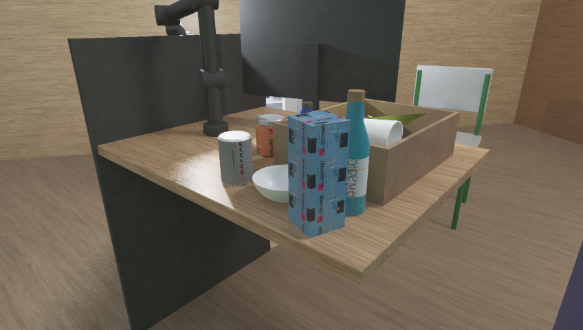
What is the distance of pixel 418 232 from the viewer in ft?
6.639

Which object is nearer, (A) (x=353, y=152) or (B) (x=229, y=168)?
(A) (x=353, y=152)

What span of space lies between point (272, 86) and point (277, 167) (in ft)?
1.925

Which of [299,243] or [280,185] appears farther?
[280,185]

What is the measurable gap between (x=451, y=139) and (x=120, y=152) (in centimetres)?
91.2

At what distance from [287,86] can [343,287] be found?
3.016 ft

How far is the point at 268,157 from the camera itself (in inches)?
38.63

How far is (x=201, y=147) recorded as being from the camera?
1.065m

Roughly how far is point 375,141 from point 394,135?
65 millimetres

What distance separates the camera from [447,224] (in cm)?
210.5

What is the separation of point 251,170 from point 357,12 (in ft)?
2.061

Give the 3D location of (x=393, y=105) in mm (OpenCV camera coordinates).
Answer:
(300, -175, 1062)

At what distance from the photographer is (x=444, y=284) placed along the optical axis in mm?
1624

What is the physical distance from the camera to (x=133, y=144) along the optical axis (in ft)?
3.603

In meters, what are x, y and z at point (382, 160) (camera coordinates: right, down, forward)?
(0.174, -0.009, 0.689)

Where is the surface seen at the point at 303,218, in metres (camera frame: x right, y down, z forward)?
(0.021, 0.091, 0.617)

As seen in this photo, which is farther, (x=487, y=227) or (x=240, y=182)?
(x=487, y=227)

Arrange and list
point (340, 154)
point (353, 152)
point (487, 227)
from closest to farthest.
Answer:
point (340, 154) → point (353, 152) → point (487, 227)

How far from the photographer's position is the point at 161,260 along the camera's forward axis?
1.363m

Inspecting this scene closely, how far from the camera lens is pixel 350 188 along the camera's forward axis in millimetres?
661

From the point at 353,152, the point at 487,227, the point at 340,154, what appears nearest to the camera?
the point at 340,154

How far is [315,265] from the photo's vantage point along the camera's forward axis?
175.7 cm

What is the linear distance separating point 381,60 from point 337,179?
0.658 m
